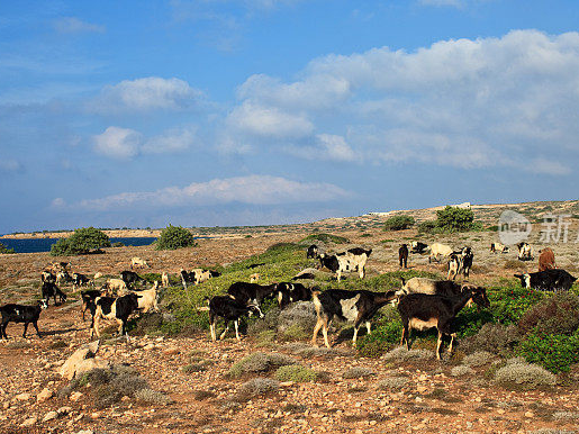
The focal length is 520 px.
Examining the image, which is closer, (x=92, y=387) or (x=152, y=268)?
(x=92, y=387)

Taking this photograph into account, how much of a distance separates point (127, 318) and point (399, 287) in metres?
9.72

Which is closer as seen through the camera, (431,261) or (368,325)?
(368,325)

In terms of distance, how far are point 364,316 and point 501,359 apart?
13.7 ft

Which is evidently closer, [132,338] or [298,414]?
[298,414]

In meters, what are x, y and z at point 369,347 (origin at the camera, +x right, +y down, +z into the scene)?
(2.10, 3.44, 13.54)

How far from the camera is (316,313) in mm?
16411

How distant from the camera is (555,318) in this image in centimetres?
1203

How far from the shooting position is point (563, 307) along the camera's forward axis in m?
12.4

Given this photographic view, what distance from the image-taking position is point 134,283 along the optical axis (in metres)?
27.0

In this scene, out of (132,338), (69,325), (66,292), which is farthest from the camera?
(66,292)

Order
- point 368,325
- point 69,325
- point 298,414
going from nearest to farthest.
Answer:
point 298,414
point 368,325
point 69,325

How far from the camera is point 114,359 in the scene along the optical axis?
14.3m

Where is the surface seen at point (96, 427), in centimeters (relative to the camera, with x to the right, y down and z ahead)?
(-349, 381, 938)

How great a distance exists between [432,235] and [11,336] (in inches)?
1547

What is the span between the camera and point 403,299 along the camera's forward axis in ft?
42.6

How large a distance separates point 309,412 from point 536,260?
25.2 metres

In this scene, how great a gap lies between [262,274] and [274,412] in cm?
1376

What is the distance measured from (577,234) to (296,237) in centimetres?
3274

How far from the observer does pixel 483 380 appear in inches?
419

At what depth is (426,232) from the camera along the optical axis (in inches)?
2122

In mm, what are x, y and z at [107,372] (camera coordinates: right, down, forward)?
(-4230, 3631, 12098)

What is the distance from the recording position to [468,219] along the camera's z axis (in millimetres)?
54017
